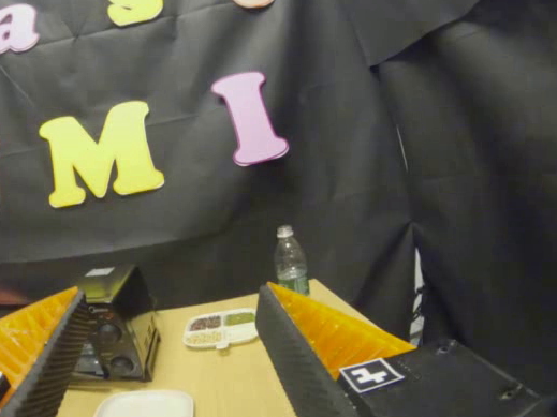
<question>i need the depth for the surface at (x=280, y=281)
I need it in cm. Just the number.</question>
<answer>65</answer>
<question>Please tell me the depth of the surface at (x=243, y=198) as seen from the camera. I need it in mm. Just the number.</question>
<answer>954</answer>
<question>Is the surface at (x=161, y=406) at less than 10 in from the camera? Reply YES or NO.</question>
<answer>NO.</answer>
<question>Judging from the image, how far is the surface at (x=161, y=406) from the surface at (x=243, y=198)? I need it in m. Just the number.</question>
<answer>0.66</answer>
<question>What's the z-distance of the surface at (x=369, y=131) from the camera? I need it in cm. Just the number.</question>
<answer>101</answer>
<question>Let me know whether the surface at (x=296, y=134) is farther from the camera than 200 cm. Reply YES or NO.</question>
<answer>NO.</answer>
